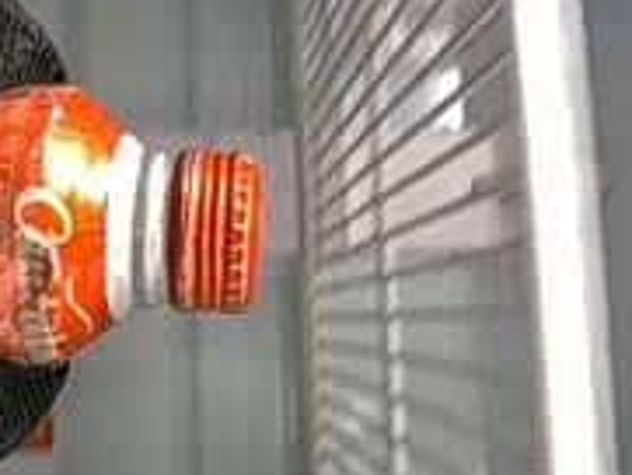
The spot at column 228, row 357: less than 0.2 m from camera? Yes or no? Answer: No
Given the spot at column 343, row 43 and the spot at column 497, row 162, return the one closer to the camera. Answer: The spot at column 343, row 43
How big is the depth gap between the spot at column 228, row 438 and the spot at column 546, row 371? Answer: 0.327 m
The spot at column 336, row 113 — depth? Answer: 0.424 m
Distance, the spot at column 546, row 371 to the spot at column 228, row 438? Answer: 0.359 m
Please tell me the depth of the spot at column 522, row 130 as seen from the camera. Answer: 0.179 m
